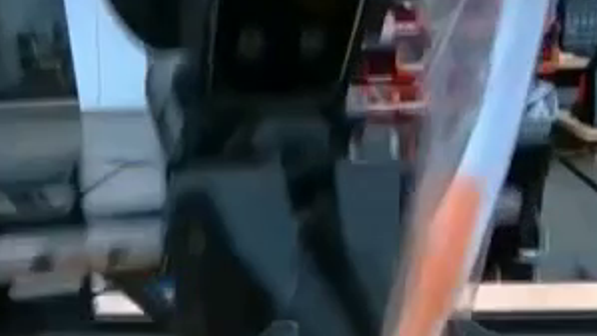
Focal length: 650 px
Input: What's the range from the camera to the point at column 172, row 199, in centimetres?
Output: Close to 17.3 centimetres.
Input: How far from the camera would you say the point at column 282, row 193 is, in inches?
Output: About 7.0 inches.
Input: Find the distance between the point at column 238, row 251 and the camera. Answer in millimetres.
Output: It's roughly 169 millimetres from the lens.
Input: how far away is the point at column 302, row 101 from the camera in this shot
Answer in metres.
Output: Around 0.209 metres.
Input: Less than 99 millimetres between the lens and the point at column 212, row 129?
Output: Nope
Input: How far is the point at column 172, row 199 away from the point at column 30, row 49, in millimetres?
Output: The distance is about 5200 millimetres.
